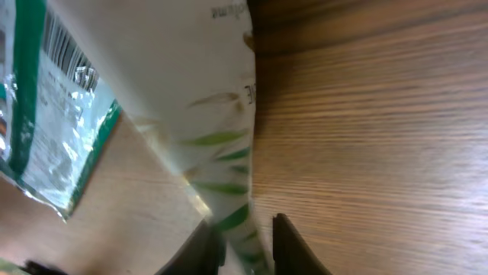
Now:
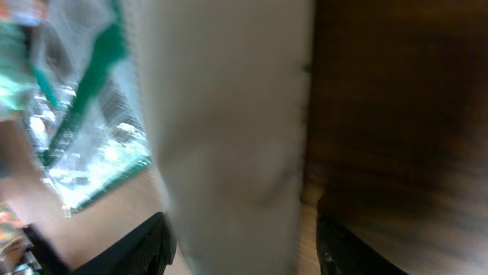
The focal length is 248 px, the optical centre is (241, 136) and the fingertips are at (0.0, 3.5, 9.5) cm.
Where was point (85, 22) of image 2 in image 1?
out of view
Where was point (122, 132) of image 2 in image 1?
[84, 74]
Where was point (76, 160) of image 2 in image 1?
[45, 150]
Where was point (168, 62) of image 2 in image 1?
out of view
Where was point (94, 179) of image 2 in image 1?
[72, 157]
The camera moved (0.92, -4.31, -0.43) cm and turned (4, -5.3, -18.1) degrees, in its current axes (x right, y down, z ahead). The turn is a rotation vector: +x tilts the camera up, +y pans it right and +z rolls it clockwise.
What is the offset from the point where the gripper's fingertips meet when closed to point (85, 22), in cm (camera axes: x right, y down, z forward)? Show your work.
Match in image 1: out of view, so can't triangulate
Depth by eye ~ 13.8 cm
Right of the camera = (x - centre x) * depth / focal length = (85 - 241) * 13.8 / 248 = -8.7 cm
Down from the camera = (y - centre y) * depth / focal length = (22 - 136) * 13.8 / 248 = -6.3 cm
From the fingertips = (right, down, depth) - fingertips = (-8.7, -6.3, 13.8) - (0.0, 3.5, 9.5) = (-8.7, -9.8, 4.3) cm
Between the fingers? no
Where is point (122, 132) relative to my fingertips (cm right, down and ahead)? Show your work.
Match in image 1: (84, 74)
Lens distortion: small
With the camera's turn undone = (84, 74) rotated by (-4, 5.3, 18.1) degrees = (139, 55)
Shift in y = 55 - 132 = -77 px
Pixels from centre = 55 - 136 = -81 px
Depth = (focal length * move down - pixels from centre * move ahead) / shift = (248 * (-4.31) - (-81) * (-0.43)) / (-77) = (-1068.88 - 34.83) / (-77) = -1103.71 / (-77) = 14.3 cm
Right of the camera = (x - centre x) * depth / focal length = (122 - 241) * 14.3 / 248 = -6.9 cm
Down from the camera = (y - centre y) * depth / focal length = (132 - 136) * 14.3 / 248 = -0.2 cm
From the fingertips = (right, down, depth) - fingertips = (-6.9, -0.2, 14.3) - (0.0, 3.5, 9.5) = (-6.9, -3.7, 4.8) cm
Between the fingers? no
